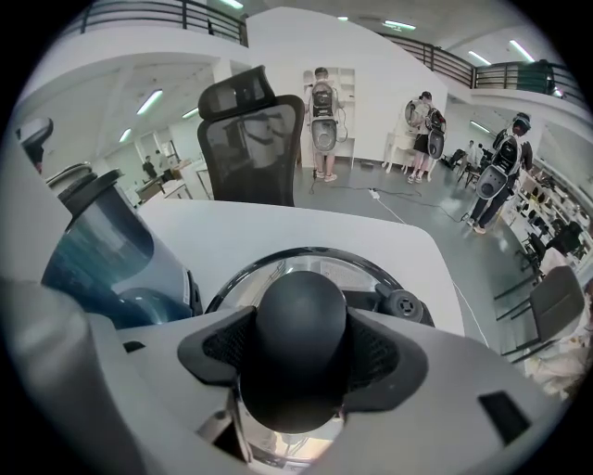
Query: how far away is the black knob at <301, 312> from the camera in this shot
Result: 0.090 meters
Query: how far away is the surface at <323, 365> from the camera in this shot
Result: 0.077 meters
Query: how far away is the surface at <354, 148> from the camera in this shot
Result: 2.389 meters
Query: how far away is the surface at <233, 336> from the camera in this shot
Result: 0.076 meters
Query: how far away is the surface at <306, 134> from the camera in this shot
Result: 2.277 meters
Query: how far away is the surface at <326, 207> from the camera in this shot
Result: 1.696 meters
